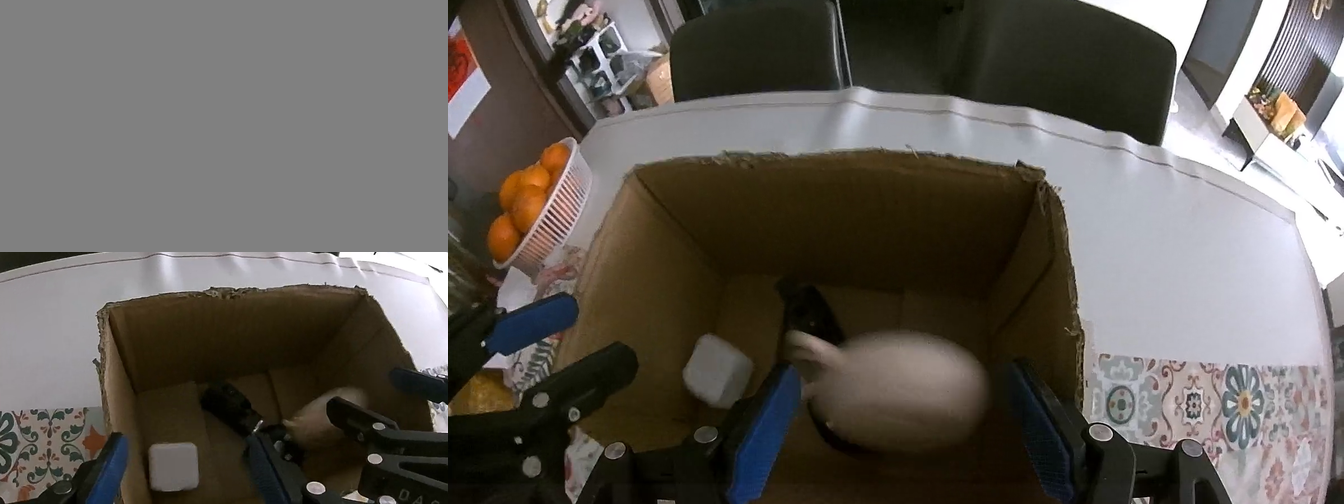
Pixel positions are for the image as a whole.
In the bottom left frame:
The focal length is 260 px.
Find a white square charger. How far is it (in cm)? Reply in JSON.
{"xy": [173, 467], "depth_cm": 22.3}
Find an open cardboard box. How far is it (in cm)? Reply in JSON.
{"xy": [233, 335], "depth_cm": 22.0}
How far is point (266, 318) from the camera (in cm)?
20.6
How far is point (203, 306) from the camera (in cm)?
17.9
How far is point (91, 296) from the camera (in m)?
0.370
